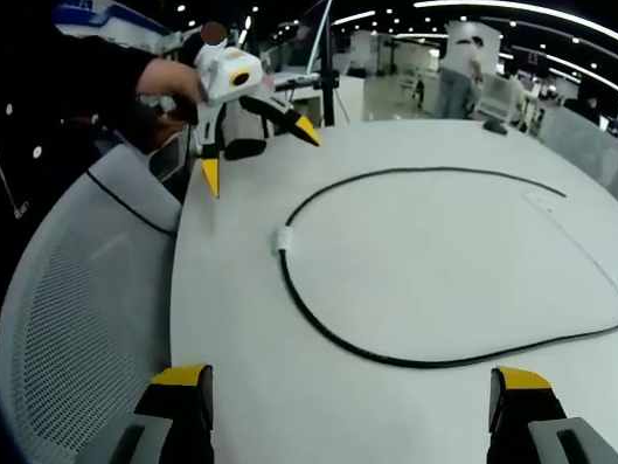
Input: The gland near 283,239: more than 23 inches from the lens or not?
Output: no
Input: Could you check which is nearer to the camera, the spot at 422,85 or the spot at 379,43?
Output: spot at 422,85
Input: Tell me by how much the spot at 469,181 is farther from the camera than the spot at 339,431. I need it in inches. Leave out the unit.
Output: 9.5
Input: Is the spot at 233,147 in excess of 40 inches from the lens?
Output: no
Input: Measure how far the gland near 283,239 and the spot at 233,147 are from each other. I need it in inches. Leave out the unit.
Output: 13.7
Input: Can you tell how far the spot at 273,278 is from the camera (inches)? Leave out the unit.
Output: 9.9
